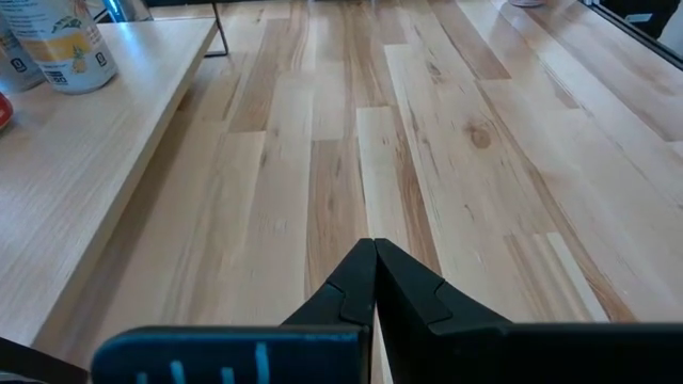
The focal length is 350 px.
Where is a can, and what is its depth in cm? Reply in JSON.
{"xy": [53, 27], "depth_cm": 26.6}
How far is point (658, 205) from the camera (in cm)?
25.1
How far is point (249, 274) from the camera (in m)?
0.23
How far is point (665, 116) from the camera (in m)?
0.32
